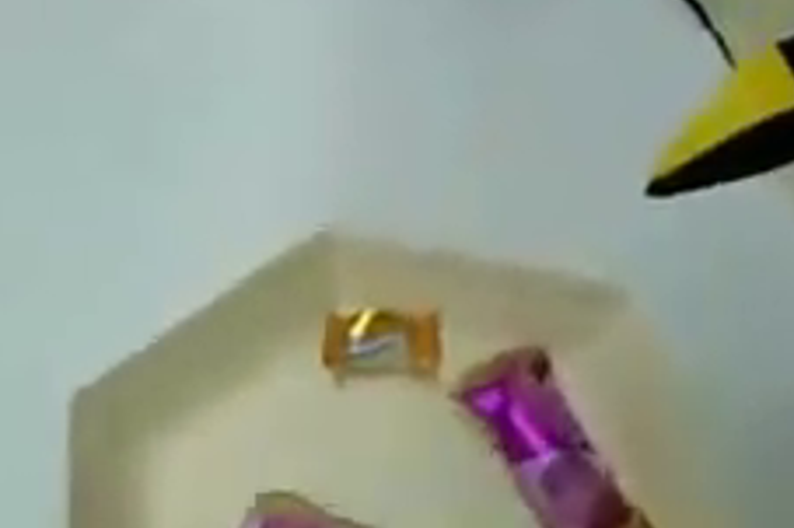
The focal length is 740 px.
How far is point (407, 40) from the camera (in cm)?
43.2
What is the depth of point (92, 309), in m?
0.302
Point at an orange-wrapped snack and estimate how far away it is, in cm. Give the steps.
Position in the image: (376, 337)
Edge pixels: (323, 340), (438, 345)
Size in the image = √((438 − 323)² + (345 − 340)²) = 115 px
Real size ≈ 4.2 cm
Depth = focal length × real size / size in the image = 740 × 4.2 / 115 = 27.0 cm
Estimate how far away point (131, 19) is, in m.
0.474
